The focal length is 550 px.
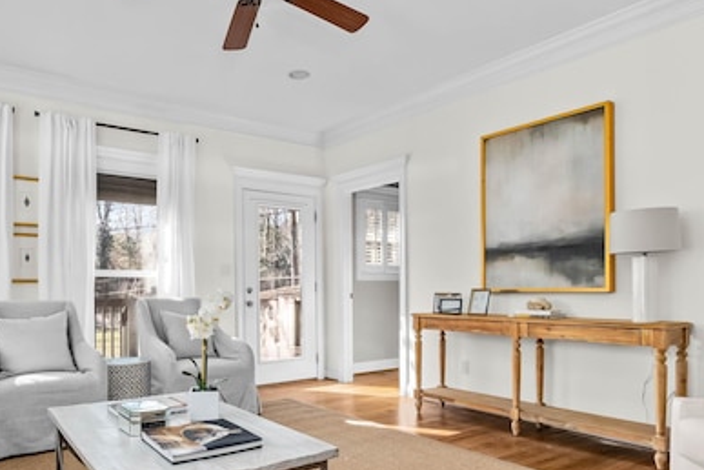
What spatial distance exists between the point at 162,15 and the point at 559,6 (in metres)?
2.38

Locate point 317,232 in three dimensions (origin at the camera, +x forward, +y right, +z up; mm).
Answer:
(5959, -397, 19)

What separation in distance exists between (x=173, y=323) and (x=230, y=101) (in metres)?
2.08

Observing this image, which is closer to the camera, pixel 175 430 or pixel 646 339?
pixel 175 430

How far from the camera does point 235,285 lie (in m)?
5.32

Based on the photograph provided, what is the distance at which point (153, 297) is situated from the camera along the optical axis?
4448 mm

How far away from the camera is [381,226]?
6.65 m

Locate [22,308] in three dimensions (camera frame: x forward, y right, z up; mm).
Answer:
(3565, -2287, -510)

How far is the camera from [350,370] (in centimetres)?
571

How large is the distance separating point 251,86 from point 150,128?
1.04 meters

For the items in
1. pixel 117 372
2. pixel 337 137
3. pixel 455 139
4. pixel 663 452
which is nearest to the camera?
pixel 663 452

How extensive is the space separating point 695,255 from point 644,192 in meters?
0.48

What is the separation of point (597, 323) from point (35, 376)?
3369 mm

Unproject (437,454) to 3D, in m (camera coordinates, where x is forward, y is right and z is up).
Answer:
(3.21, 0.49, -1.29)

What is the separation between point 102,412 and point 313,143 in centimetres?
423

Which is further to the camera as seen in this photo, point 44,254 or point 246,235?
point 246,235

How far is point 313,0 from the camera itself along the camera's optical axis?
2582 mm

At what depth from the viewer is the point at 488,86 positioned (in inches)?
176

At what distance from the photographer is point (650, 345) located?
3.08 m

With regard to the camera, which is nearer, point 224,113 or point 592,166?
point 592,166

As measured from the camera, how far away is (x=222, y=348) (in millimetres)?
4079

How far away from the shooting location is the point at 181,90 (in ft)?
15.2

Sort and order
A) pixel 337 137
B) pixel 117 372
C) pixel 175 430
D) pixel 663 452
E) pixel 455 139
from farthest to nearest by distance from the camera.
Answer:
pixel 337 137, pixel 455 139, pixel 117 372, pixel 663 452, pixel 175 430
